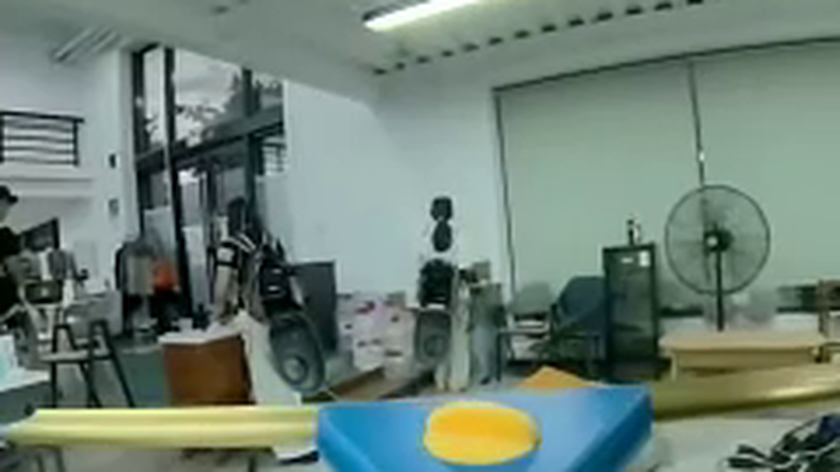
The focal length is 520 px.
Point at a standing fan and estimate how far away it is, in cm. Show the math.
Pixel: (715, 246)
Edges: (679, 282), (755, 199)
Apparent span = √((755 − 679)² + (282 − 199)²) = 113 px
True span ≈ 83.5 cm
Distance from the camera = focal length × true span / apparent span = 520 × 83.5 / 113 = 384.2 cm
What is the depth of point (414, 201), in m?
4.996
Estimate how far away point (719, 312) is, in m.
3.753
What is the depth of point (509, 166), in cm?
473.7
